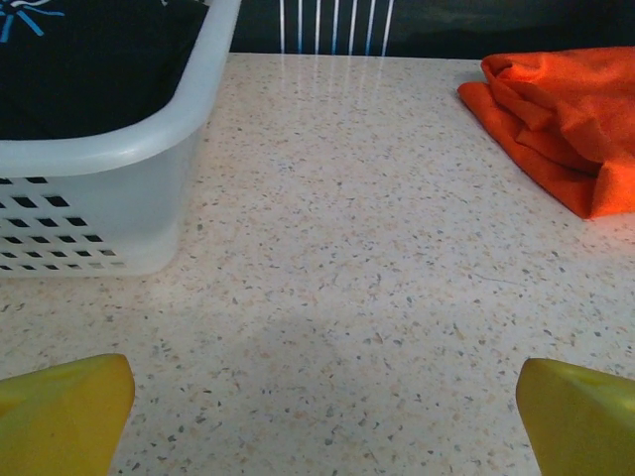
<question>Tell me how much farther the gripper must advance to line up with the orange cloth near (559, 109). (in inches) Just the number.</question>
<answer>8.6</answer>
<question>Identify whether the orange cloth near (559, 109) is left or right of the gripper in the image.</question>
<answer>right</answer>
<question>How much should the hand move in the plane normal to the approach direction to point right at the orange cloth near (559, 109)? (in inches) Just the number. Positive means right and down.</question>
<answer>[6.6, -1.2]</answer>
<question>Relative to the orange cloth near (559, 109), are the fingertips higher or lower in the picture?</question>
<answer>lower</answer>
